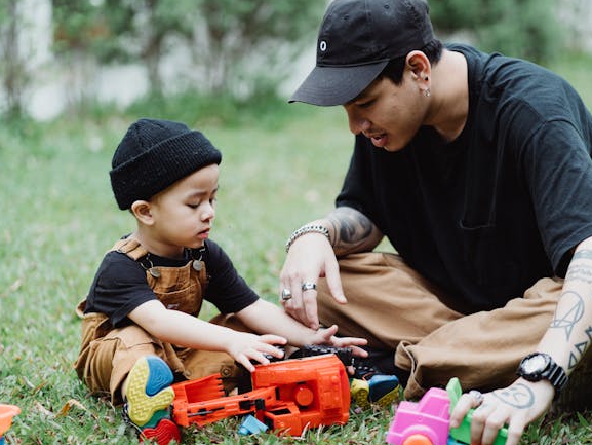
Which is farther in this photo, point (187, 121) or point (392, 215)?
point (187, 121)

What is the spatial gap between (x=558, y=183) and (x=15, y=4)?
22.5 feet

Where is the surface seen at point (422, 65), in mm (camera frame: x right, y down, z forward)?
(410, -510, 2669)

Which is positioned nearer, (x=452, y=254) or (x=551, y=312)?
(x=551, y=312)

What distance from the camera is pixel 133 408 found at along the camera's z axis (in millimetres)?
2394

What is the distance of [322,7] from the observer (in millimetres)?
10212

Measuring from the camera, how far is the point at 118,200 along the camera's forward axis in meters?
2.83

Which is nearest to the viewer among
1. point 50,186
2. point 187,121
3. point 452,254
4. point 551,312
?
point 551,312

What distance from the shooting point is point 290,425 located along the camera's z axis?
2.56 meters

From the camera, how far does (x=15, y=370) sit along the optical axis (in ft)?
10.2

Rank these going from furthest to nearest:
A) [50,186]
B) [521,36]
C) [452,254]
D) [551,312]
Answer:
[521,36] > [50,186] > [452,254] > [551,312]

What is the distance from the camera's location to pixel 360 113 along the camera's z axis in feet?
8.80

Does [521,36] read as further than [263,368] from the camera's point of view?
Yes

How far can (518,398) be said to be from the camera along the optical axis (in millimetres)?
2109

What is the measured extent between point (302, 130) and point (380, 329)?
640 cm

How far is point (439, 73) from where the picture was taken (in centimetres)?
277

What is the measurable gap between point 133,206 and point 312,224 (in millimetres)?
673

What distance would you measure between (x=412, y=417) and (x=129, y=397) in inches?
31.9

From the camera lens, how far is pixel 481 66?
9.31 ft

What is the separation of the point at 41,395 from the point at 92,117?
269 inches

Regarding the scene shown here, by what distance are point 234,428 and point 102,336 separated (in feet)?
1.86

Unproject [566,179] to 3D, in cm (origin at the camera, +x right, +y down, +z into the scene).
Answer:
(78, -12, 236)

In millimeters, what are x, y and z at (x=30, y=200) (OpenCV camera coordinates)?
(-1905, -155, 5984)
